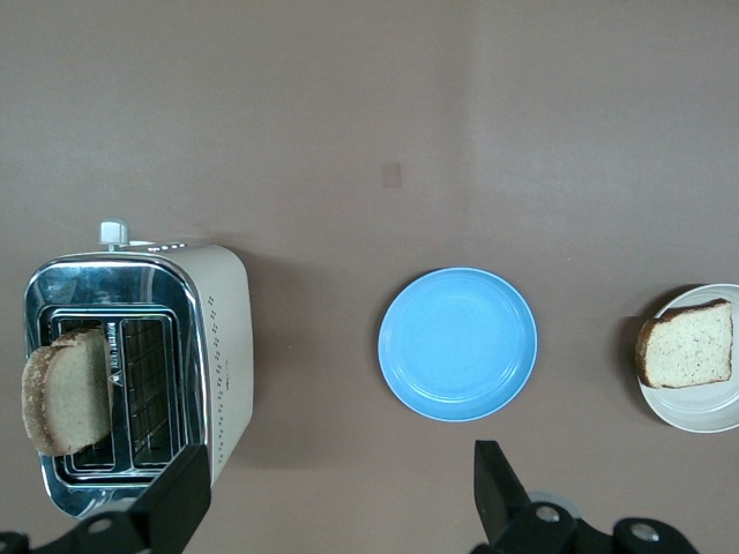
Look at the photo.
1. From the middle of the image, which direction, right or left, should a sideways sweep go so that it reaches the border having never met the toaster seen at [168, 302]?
right
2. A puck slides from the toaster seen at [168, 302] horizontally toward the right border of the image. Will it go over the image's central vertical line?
yes
